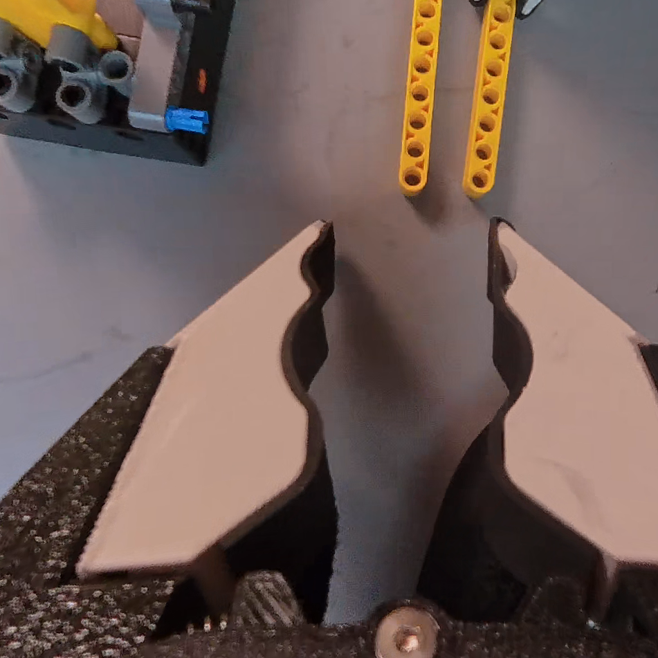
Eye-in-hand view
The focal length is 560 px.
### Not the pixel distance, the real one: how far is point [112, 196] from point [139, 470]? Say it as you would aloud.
One hundred seven millimetres

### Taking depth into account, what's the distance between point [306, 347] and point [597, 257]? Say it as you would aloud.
Ninety-eight millimetres

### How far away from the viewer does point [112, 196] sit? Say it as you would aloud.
One hundred sixty-four millimetres

